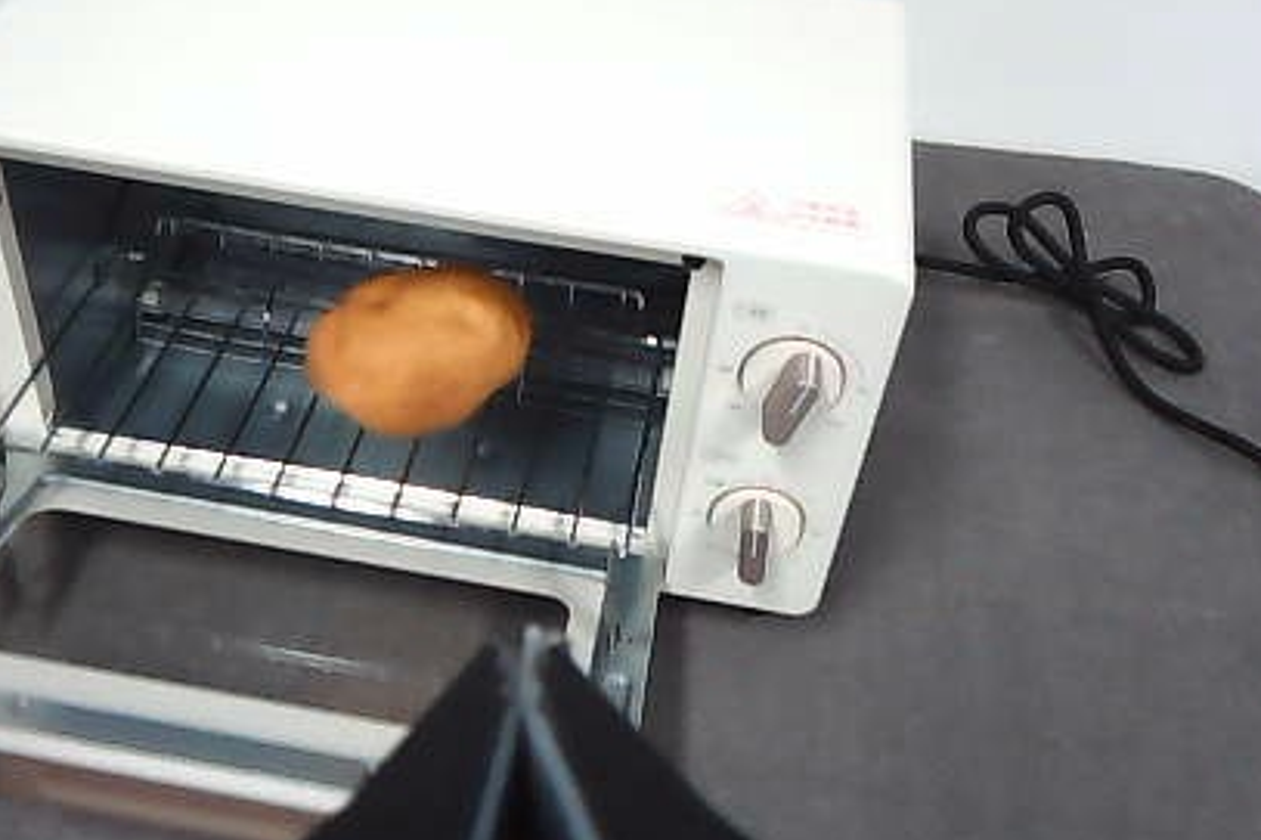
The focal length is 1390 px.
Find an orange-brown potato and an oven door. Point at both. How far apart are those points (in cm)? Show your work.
Orange-brown potato: pixel (419, 351), depth ≈ 51.8 cm
Oven door: pixel (184, 630), depth ≈ 57.8 cm
Difference across the image ≈ 15.2 cm
Depth difference = 57.8 − 51.8 = 6.0 cm
Straight-line distance = √(difference across the image² + depth difference²) = √(15.2² + 6.0²) = 16.3 cm
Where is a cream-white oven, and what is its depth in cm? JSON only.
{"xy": [419, 38], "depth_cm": 54.9}
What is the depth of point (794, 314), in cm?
47.5
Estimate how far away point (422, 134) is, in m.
0.497
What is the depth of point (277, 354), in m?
0.649
